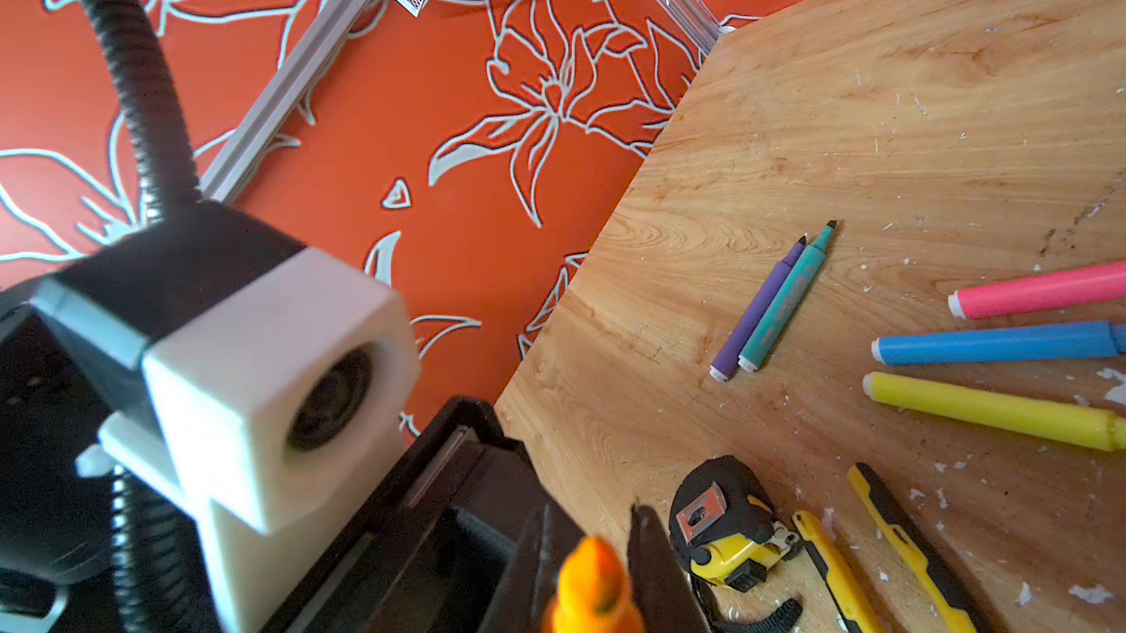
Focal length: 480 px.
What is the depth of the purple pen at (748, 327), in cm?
35.9
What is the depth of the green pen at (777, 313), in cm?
34.5
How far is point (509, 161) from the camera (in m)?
0.700
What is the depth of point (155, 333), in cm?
6.5
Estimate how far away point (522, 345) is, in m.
0.740
